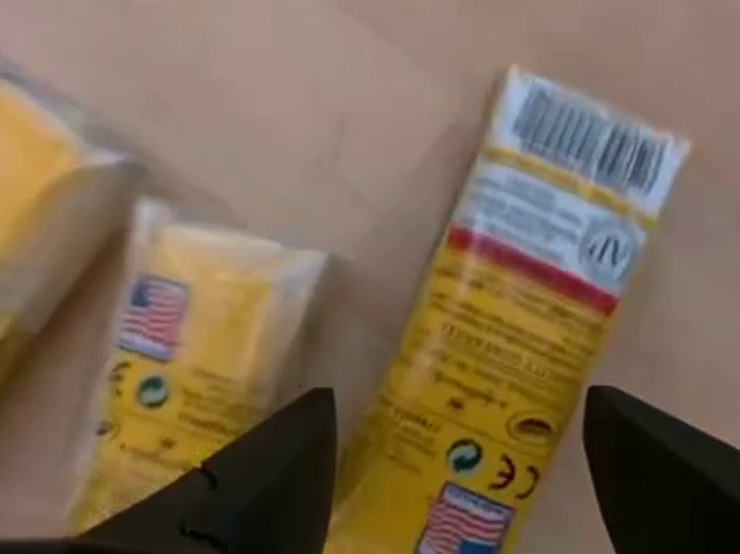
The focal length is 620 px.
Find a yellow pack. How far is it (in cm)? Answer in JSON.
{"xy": [448, 454], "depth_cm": 10.2}
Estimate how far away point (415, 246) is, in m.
0.123
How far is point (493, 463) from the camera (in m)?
0.102
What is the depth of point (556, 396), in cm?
10.1
